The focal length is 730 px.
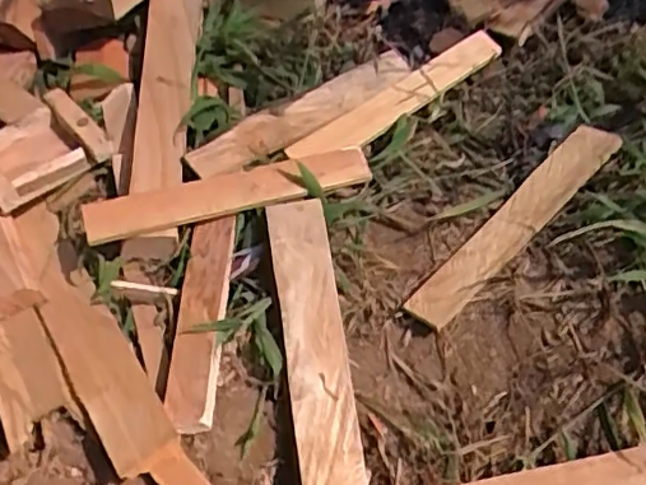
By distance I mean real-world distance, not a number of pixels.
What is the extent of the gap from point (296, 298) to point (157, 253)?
0.531ft

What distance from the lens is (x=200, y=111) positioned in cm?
81.5

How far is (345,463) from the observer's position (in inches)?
23.14

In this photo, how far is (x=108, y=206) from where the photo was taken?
730mm

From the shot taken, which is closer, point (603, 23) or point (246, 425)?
point (246, 425)

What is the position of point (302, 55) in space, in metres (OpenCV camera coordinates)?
(-0.023, -0.214, 0.843)

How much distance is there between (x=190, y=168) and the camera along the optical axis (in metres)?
0.775

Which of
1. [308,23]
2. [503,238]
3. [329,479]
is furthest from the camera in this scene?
[308,23]

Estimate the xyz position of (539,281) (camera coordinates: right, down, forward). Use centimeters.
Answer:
(18.8, 3.4, 63.8)

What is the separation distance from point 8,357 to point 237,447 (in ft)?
0.824

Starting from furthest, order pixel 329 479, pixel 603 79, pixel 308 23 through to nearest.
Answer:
pixel 308 23, pixel 603 79, pixel 329 479

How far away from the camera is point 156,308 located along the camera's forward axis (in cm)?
71.0

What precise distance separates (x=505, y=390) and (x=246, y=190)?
0.314 meters

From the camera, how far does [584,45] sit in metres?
0.814

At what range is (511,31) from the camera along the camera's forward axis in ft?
2.878

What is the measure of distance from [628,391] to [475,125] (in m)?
0.333

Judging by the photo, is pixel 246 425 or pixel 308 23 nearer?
pixel 246 425

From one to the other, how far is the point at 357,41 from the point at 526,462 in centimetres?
52.9

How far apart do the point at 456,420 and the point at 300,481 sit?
0.454ft

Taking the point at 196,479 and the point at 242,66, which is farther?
the point at 242,66

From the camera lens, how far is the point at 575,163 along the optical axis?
27.68 inches

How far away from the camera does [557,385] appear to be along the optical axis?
1.931 feet

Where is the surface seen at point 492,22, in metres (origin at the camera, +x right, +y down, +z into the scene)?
(0.201, -0.262, 0.874)
